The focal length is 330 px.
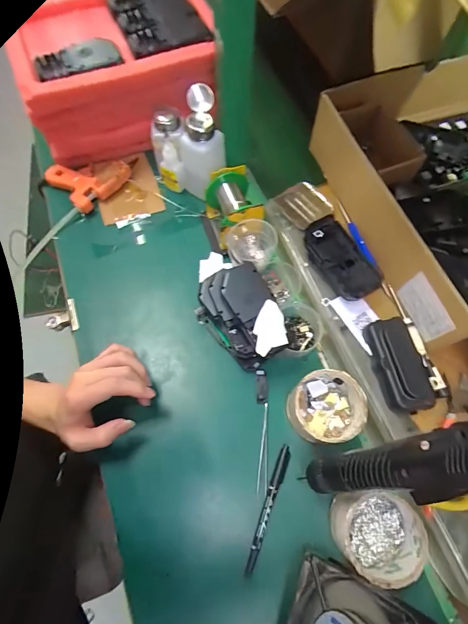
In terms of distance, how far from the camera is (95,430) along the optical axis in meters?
0.360

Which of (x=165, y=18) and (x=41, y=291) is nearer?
(x=165, y=18)

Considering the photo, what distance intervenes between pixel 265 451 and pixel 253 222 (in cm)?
30.3

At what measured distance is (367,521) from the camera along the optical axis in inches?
13.97

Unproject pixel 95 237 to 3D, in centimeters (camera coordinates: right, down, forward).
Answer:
(-22.2, -11.9, 52.5)

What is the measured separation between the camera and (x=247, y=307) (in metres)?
0.397

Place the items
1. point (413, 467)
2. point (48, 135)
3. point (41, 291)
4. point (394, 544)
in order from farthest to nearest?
point (41, 291)
point (48, 135)
point (394, 544)
point (413, 467)

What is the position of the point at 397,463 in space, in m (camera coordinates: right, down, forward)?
(0.125, 0.117, 0.252)

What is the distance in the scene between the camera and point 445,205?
422 millimetres

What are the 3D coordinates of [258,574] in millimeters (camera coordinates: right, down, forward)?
(32, 333, 418)

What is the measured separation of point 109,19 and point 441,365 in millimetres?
693

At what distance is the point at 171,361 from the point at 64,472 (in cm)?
26.6

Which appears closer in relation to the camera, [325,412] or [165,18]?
[325,412]

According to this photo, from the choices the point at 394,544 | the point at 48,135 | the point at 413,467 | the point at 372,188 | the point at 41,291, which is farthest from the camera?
the point at 41,291

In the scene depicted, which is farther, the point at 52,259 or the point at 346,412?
the point at 52,259

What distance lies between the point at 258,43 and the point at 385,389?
2.238 ft

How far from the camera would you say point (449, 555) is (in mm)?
325

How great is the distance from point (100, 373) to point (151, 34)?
0.499 m

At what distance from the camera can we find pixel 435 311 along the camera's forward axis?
36.2cm

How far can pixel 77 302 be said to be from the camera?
19.71 inches

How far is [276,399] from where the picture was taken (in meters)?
0.441

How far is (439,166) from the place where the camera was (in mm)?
497

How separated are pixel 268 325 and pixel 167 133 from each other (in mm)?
330
